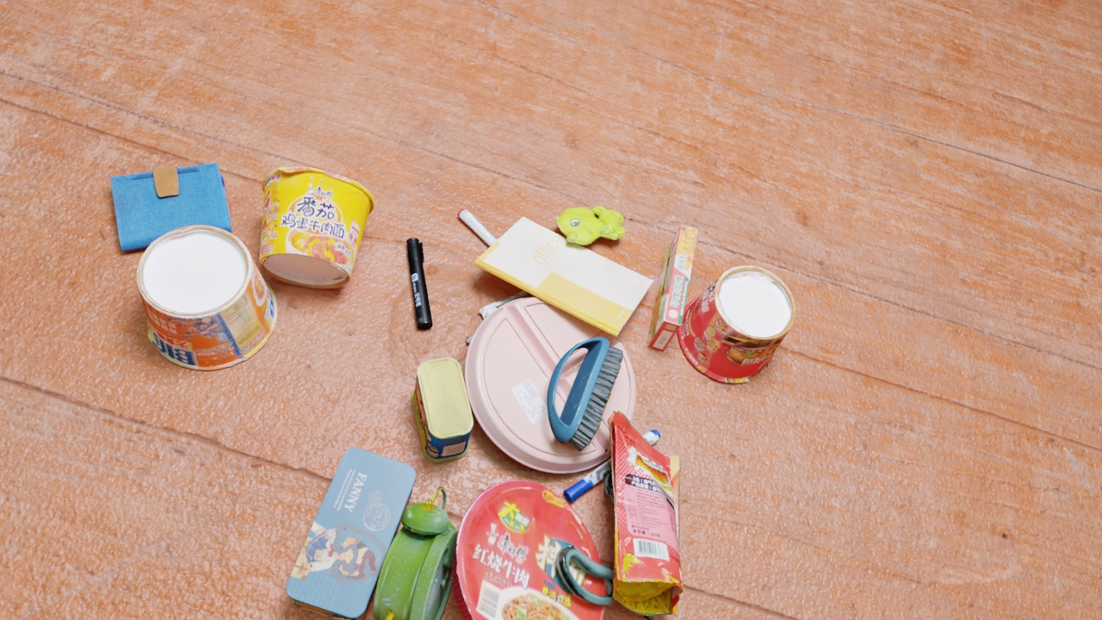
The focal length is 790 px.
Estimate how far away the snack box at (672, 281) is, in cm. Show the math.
Opposite edges: (686, 226), (661, 350)
Actual span across the view ≈ 17.0 cm
Span in the image = √((686 − 661)² + (350 − 226)²) = 126 px
Depth = focal length × actual span / span in the image = 790 × 17.0 / 126 = 106.6 cm
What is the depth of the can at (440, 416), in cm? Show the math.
Opposite edges: (432, 359), (451, 460)
Actual span across the view ≈ 12.0 cm
Span in the image = √((451 − 432)² + (460 − 359)²) = 103 px
Depth = focal length × actual span / span in the image = 790 × 12.0 / 103 = 92.0 cm
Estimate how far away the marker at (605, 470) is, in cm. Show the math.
Opposite edges: (564, 499), (659, 432)
Actual span across the view ≈ 14.1 cm
Span in the image = √((659 − 564)² + (499 − 432)²) = 116 px
Depth = focal length × actual span / span in the image = 790 × 14.1 / 116 = 96.0 cm
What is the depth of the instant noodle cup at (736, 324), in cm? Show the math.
Opposite edges: (692, 366), (785, 284)
Actual span across the view ≈ 16.3 cm
Span in the image = √((785 − 692)² + (366 − 284)²) = 124 px
Depth = focal length × actual span / span in the image = 790 × 16.3 / 124 = 103.8 cm
